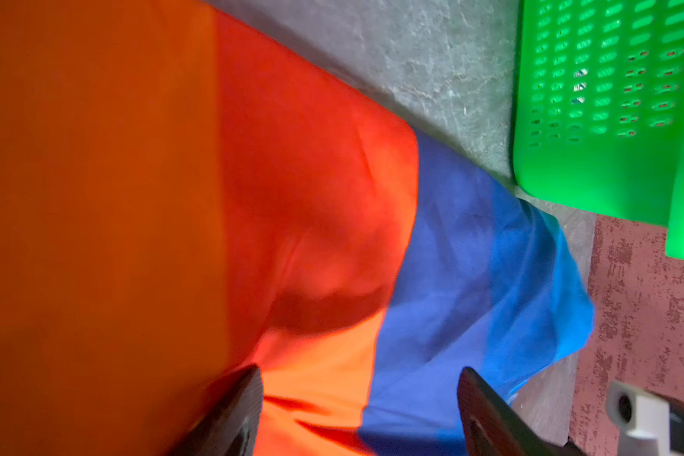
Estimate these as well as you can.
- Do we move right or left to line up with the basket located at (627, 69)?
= right
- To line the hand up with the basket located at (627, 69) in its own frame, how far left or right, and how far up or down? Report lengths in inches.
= right by 6, up by 4
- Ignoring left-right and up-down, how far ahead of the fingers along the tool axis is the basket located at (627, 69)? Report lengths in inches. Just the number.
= 4
